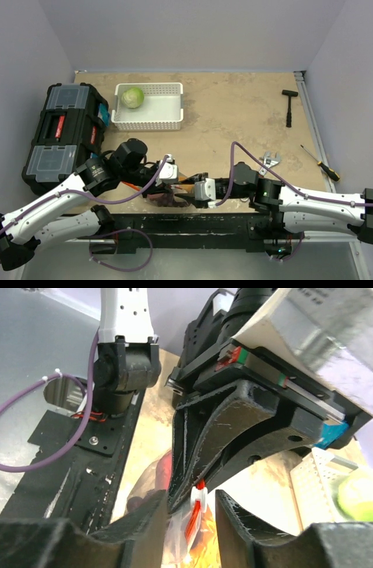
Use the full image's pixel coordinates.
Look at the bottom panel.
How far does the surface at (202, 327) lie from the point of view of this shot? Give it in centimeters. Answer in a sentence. The camera sees the surface at (202, 327) at a depth of 49.2 centimeters.
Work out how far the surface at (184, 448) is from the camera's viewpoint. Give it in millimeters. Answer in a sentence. The distance between the lens and the surface at (184, 448) is 184 millimeters.
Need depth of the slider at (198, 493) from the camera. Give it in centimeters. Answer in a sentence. The camera is separated from the slider at (198, 493) by 17.4 centimeters.
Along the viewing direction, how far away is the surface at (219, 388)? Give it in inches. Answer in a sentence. The camera is separated from the surface at (219, 388) by 5.4 inches.
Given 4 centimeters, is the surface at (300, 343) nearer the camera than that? no
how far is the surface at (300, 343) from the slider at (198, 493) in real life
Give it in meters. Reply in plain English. Straight-line distance, the slider at (198, 493) to the surface at (300, 343): 0.122 meters.
